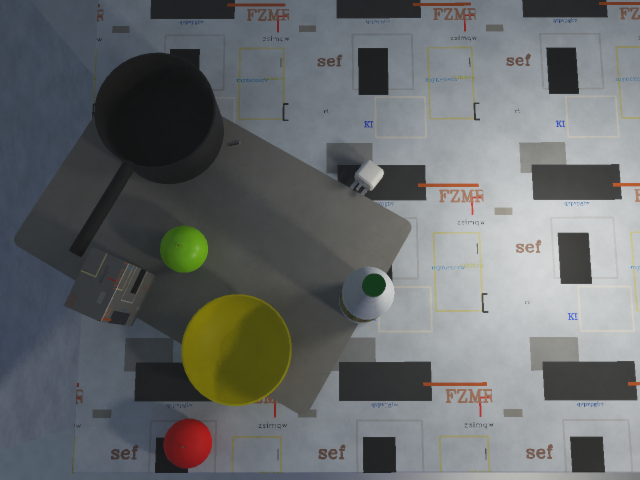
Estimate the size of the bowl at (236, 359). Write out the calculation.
Real size ≈ 18.0 cm
Edges: (236, 294), (236, 405)
Apparent size = 405 - 294 = 111 px
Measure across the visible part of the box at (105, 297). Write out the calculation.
Real size ≈ 9.4 cm
Edges: (96, 319), (123, 261)
Apparent size = sqrt((123 - 96)^2 + (319 - 261)^2) = 64 px
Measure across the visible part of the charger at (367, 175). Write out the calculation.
Real size ≈ 5.5 cm
Edges: (356, 190), (376, 165)
Apparent size = sqrt((376 - 356)^2 + (190 - 165)^2) = 32 px
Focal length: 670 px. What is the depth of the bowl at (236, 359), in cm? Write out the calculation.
Distance from the camera = focal length * real size / apparent size = 670 * 18.0 / 111 = 108.6 cm
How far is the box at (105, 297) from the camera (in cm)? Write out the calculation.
Distance from the camera = focal length * real size / apparent size = 670 * 9.4 / 64 = 98.4 cm
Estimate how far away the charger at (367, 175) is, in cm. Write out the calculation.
Distance from the camera = focal length * real size / apparent size = 670 * 5.5 / 32 = 115.2 cm
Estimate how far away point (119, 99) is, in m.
1.181
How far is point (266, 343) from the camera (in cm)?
114.6
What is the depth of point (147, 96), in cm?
122.1
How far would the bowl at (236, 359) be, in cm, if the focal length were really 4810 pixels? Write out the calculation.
Distance from the camera = focal length * real size / apparent size = 4810 * 18.0 / 111 = 780.0 cm
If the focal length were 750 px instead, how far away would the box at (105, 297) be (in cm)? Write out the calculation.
Distance from the camera = focal length * real size / apparent size = 750 * 9.4 / 64 = 110.2 cm
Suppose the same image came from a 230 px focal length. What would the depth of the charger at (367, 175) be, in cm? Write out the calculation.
Distance from the camera = focal length * real size / apparent size = 230 * 5.5 / 32 = 39.5 cm
